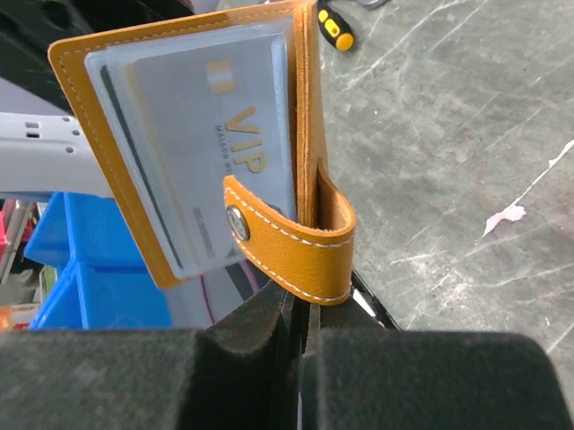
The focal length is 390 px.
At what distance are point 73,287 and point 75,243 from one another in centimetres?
5.8

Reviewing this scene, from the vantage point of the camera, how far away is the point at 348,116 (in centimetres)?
37.8

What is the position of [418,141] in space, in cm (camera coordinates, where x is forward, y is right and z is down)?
(32.1, 11.2, -6.2)

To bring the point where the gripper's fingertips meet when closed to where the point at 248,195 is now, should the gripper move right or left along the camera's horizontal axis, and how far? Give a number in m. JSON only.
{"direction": "left", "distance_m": 0.018}

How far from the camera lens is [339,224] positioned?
95mm

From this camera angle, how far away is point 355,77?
1.239ft

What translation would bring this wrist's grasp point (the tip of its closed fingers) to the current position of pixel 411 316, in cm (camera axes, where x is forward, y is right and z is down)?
(16.0, 9.2, 6.5)

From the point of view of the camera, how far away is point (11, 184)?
33.4cm

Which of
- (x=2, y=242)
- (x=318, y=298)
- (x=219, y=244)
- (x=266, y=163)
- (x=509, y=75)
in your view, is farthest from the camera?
(x=2, y=242)

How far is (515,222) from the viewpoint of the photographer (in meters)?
0.260

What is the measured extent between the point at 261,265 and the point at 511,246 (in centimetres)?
23.1

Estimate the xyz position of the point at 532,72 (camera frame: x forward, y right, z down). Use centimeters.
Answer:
(26.3, 17.7, -10.3)

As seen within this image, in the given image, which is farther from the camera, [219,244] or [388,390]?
[219,244]

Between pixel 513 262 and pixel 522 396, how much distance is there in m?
0.271

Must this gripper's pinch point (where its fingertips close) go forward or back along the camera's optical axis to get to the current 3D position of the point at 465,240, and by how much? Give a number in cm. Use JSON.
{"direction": "forward", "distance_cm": 13.6}

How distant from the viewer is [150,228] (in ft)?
0.415

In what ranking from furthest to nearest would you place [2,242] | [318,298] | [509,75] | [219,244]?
1. [2,242]
2. [509,75]
3. [219,244]
4. [318,298]

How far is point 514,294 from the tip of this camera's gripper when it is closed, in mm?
187

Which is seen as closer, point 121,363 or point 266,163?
point 121,363

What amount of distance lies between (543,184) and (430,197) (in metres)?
0.083

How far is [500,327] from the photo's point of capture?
26.0 cm

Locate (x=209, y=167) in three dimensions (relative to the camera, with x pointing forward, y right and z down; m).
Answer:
(0.114, -0.022, -0.014)

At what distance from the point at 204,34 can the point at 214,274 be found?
1.398 ft

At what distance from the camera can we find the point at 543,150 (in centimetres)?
25.2

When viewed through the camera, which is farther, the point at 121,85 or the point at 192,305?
the point at 192,305

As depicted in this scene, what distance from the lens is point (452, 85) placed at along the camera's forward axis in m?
0.305

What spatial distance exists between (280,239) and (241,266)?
38.0cm
